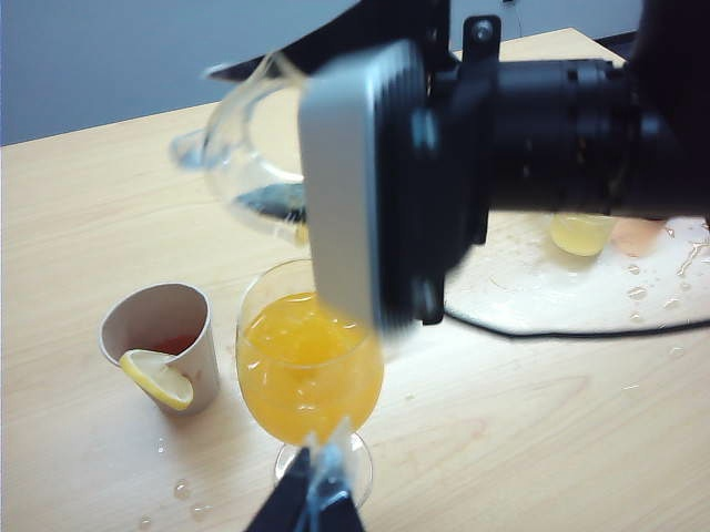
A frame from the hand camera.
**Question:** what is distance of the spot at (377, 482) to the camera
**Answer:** Approximately 14.8 in

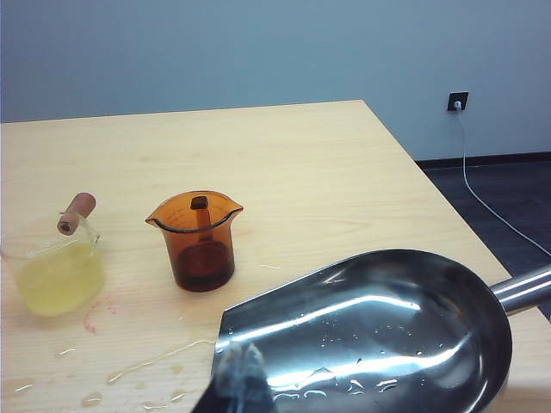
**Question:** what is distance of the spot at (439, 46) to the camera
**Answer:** Approximately 68.1 in

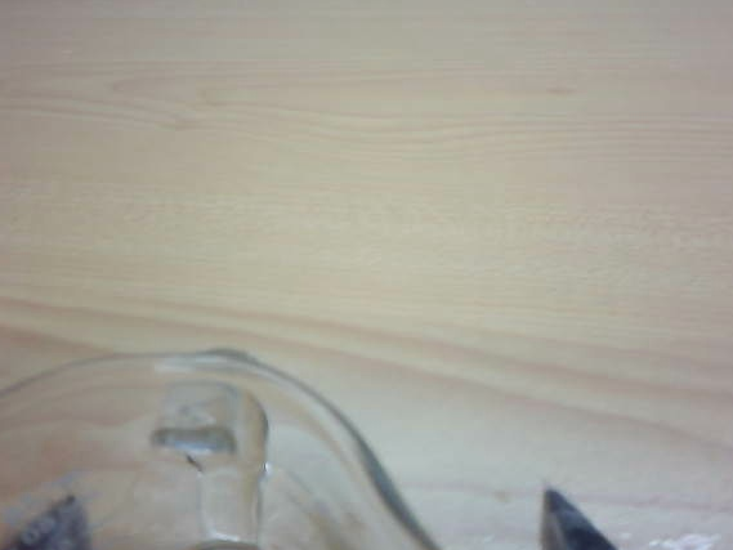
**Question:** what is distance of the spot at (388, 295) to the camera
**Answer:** Approximately 6.6 in

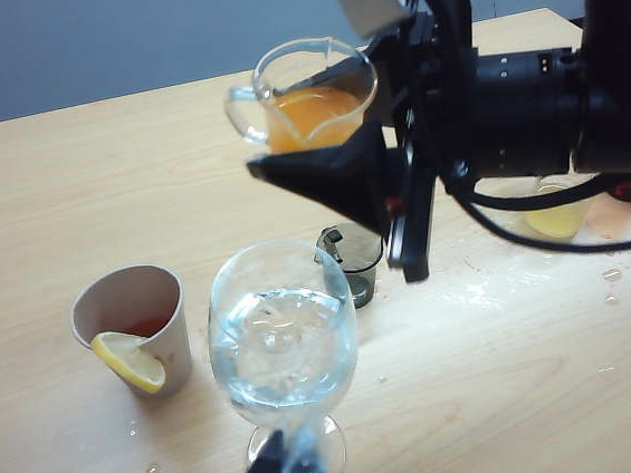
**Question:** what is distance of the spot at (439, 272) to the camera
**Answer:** Approximately 19.5 in

